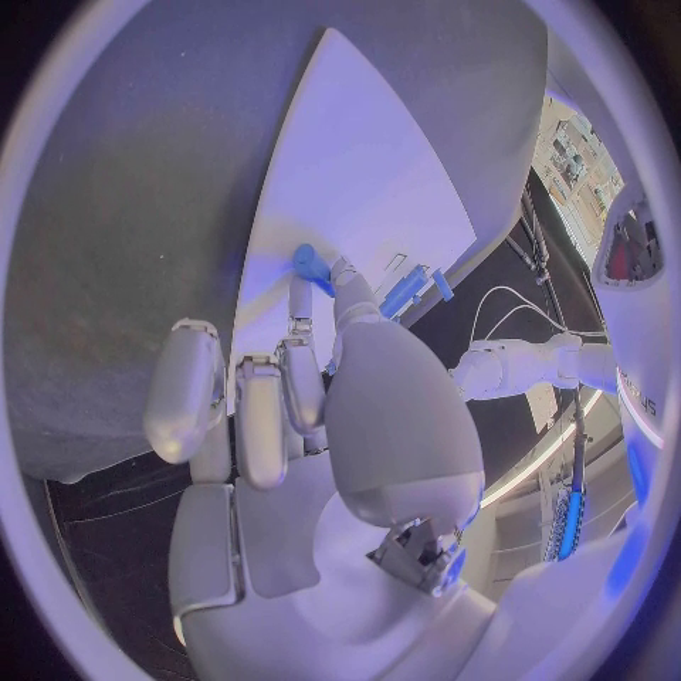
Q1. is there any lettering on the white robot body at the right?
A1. yes, there's some dark lettering on it, partly cut off.

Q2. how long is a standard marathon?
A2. about 42.2 km

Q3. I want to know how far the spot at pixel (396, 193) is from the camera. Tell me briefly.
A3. From the lens, the spot at pixel (396, 193) is about 10.8 centimetres away.

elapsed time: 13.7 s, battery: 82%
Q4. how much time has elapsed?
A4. 13.7 seconds have elapsed.

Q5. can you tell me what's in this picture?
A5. a pale robot hand is reaching toward small blue pieces on a white, pointed panel, with another robot arm visible to the right.

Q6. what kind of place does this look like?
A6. an indoor workspace or lab

